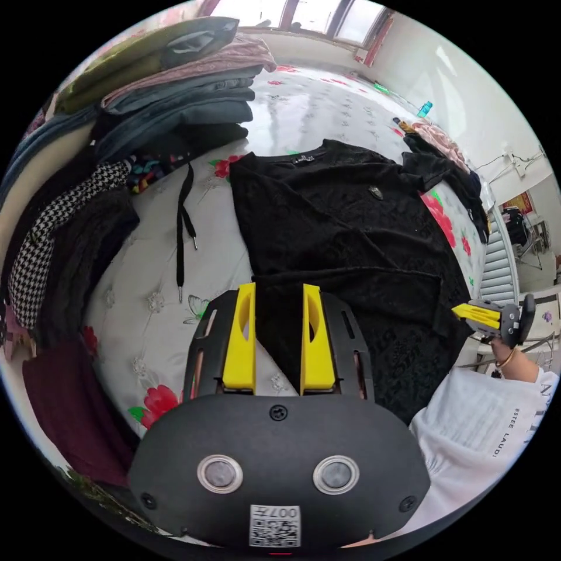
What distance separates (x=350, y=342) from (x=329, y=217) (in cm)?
22.1

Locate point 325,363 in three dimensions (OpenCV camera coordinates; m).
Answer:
(0.020, 0.036, 0.068)

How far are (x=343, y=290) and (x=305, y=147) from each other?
0.312 m

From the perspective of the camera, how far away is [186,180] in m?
0.231

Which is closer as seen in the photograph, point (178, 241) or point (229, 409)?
point (229, 409)

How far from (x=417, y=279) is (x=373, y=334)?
14.8 cm

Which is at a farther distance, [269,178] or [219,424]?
[269,178]

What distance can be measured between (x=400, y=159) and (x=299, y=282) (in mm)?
513

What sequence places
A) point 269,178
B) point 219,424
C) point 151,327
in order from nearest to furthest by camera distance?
point 219,424 < point 151,327 < point 269,178

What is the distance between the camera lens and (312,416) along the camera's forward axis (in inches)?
1.75

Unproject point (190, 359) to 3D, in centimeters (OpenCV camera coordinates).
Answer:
(-4.3, 3.6, 6.7)

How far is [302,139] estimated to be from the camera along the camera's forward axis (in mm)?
286

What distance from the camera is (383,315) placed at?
9.05 inches

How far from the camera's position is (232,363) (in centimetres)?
6.7

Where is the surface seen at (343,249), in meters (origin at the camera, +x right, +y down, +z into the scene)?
(0.094, -0.054, 0.237)

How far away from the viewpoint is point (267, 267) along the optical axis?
21.7 centimetres

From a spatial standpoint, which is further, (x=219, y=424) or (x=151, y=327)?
(x=151, y=327)

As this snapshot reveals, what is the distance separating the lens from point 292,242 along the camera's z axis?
228mm

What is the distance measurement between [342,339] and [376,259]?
0.217 meters

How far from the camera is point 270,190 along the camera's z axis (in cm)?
23.5

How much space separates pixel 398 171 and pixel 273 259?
0.389 meters

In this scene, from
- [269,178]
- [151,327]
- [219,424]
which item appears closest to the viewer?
[219,424]

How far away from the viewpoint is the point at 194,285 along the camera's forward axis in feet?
0.683
